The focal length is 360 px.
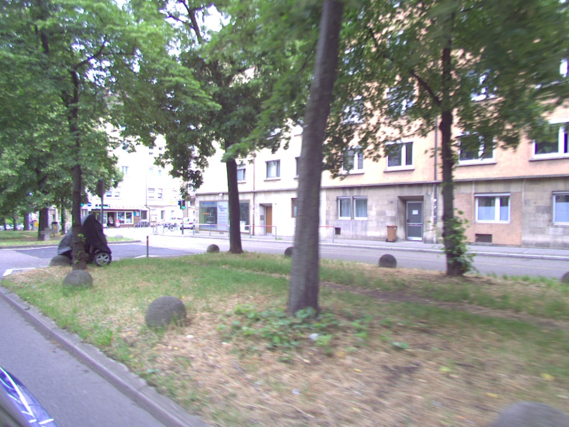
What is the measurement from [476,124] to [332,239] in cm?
1583

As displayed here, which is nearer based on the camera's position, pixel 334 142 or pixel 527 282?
pixel 527 282

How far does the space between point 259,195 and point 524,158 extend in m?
17.3

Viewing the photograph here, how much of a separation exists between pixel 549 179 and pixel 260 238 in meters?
16.7

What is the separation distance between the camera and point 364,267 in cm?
874

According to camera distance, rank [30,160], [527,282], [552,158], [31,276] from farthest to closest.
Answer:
[30,160] → [552,158] → [31,276] → [527,282]

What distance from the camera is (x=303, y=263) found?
30.9ft

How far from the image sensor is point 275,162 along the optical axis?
26268mm

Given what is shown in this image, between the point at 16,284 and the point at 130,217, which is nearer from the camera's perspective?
the point at 16,284

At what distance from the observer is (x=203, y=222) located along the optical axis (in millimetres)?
33520

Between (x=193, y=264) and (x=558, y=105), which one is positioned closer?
(x=558, y=105)

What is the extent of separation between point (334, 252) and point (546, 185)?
9.26 metres

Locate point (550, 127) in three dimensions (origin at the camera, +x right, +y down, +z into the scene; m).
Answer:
(4.09, -1.28, 5.28)

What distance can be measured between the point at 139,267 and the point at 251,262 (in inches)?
110

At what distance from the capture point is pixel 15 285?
7501mm

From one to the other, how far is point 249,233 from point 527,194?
18786mm

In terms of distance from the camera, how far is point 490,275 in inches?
299

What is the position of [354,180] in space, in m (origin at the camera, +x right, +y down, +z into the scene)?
(4.23, -1.95, 21.14)

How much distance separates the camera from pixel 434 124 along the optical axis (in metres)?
6.67

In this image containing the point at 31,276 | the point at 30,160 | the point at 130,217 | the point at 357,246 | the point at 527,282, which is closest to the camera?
the point at 527,282

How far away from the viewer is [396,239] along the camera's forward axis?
19.2 meters

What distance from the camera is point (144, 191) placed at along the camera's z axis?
184ft

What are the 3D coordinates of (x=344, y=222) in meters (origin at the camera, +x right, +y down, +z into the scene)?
(3.69, 0.55, 21.65)
